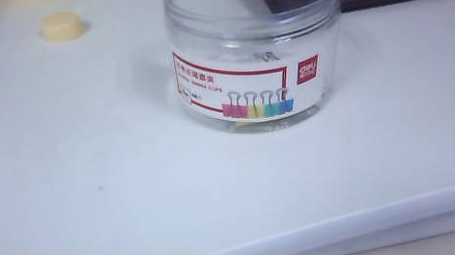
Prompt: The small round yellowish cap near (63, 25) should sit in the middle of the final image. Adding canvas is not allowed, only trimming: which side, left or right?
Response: Right.

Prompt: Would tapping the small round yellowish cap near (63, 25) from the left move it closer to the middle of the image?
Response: Yes.

